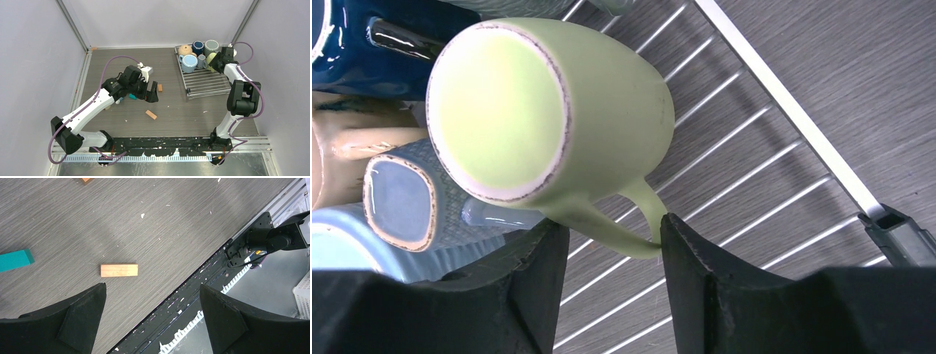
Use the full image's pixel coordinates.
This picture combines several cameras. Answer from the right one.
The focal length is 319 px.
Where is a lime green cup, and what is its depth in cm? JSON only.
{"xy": [553, 110], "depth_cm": 9.6}
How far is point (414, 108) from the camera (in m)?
0.248
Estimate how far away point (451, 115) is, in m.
0.105
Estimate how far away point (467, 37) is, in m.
0.100
